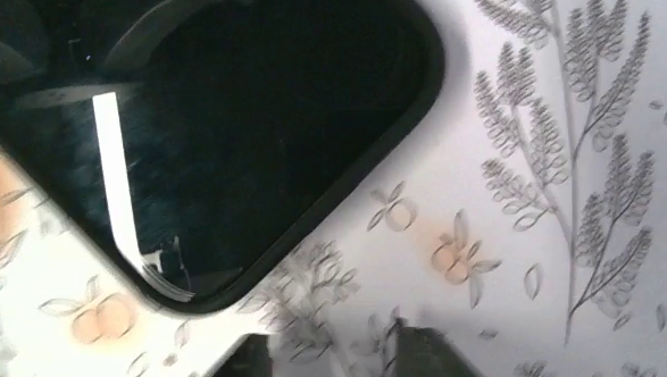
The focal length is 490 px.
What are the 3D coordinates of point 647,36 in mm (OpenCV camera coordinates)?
(64, -31, 99)

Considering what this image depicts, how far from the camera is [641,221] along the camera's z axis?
10.0 cm

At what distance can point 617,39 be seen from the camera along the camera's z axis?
9.9 centimetres

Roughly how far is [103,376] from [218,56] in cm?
7.3

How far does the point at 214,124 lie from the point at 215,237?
0.024 m

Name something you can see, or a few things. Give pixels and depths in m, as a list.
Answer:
- glossy rimmed slab (191,101): 0.101 m

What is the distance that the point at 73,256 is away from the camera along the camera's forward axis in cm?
10.5

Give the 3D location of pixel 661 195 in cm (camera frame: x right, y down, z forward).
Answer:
(6.8, 0.2, 10.0)

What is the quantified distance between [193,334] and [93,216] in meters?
0.033

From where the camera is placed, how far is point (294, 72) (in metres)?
0.100

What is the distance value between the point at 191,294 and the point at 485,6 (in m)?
0.086

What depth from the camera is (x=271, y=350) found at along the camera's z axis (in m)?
0.103

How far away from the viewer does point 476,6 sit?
0.328 feet

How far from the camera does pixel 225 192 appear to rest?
10.2cm

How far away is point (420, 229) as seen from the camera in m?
0.102
